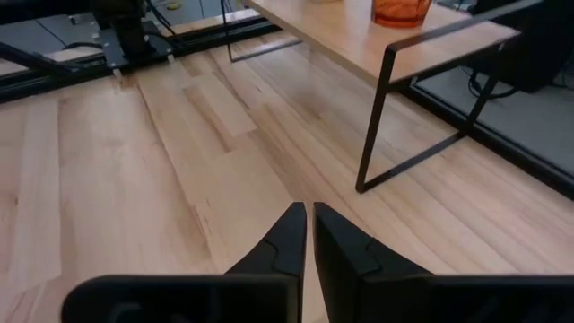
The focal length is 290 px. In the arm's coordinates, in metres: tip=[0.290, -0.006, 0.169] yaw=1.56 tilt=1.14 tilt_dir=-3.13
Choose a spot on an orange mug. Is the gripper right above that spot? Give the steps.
Orange mug: pixel (399, 13)
Going straight down, the gripper lands: below the picture
Gap right in the picture ≈ 0.116 m
Gap up in the picture ≈ 0.285 m
Picture right, in the arm's axes = (cos(yaw), sin(yaw)) = (cos(1.56), sin(1.56)) = (0.011, 1.000)
Picture up, in the arm's axes = (-sin(yaw), cos(yaw)) = (-1.000, 0.011)
Move = gap right · picture right + gap up · picture up = 0.116 · (0.011, 1.000) + 0.285 · (-1.000, 0.011) = (-0.284, 0.119) m
Goal = tip + move = (0.290, -0.006) + (-0.284, 0.119) = (0.006, 0.113) m
Length of the move = √((-0.284)² + 0.119²) = 0.308 m
Lined up (within 0.02 m)? 0.308 ≥ 0.02, so no
